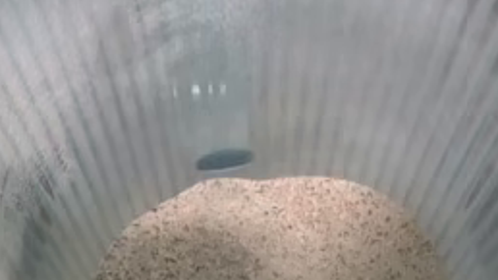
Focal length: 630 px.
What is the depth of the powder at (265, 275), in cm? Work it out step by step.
True size ~ 8.6 cm
Opposite edges: (97, 275), (444, 275)
Size in the image = 444 - 97 = 347 px
Depth = focal length * true size / size in the image = 630 * 8.6 / 347 = 15.6 cm
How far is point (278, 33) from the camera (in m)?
0.14
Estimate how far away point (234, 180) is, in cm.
17.4
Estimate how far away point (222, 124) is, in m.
0.16
